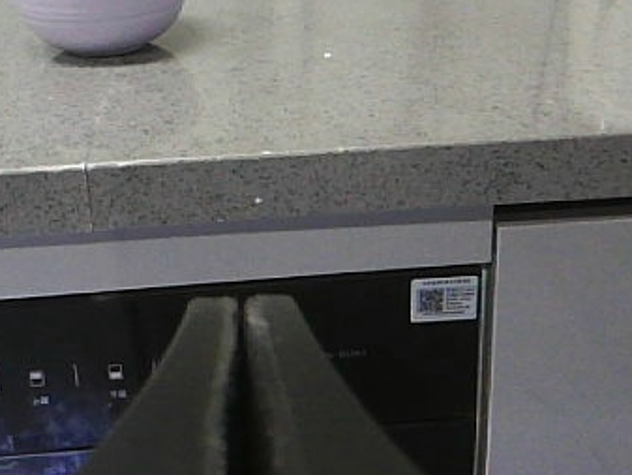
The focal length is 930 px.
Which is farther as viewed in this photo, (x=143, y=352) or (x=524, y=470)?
(x=524, y=470)

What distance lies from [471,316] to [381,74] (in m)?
0.161

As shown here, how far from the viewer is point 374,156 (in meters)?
0.501

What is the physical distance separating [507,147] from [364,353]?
6.28 inches

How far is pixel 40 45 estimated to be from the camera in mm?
687

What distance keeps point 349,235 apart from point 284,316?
42.8cm

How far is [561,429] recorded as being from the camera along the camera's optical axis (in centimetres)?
62.6

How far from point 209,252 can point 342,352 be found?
0.108 m

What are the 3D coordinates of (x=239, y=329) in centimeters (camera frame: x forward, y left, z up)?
(10.9, 0.9, -1.0)

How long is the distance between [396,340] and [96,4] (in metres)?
0.287

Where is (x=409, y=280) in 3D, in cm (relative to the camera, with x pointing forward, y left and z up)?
(56.6, -5.4, -2.5)

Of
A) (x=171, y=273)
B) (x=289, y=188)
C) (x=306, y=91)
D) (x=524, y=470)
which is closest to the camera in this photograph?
(x=289, y=188)

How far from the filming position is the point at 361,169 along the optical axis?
0.505m

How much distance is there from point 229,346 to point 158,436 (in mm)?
20

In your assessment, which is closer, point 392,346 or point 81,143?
point 81,143

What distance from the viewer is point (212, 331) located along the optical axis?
108mm

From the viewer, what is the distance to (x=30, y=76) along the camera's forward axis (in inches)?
24.49

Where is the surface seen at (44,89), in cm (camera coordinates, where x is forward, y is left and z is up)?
(59.7, 17.6, 9.5)

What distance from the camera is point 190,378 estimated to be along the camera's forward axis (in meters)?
0.097

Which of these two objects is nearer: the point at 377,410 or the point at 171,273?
the point at 171,273

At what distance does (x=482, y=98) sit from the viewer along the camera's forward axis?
0.563m

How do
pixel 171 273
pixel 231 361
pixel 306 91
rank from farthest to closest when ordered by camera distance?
pixel 306 91 > pixel 171 273 > pixel 231 361

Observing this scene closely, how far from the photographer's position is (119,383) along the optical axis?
1.894 feet
